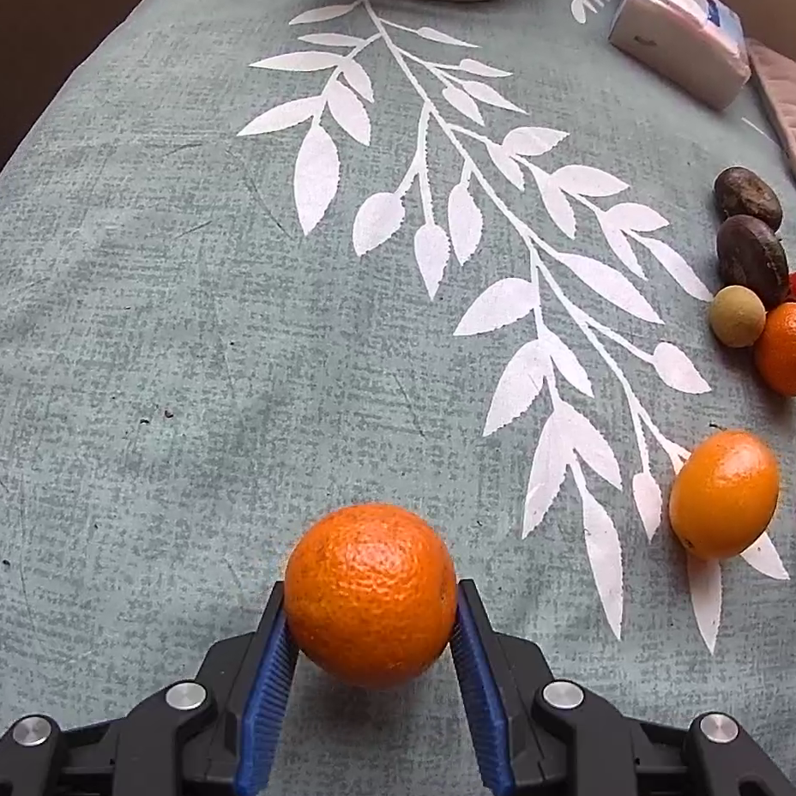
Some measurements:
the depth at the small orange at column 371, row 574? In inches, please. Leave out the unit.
3.9
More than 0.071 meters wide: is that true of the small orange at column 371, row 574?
No.
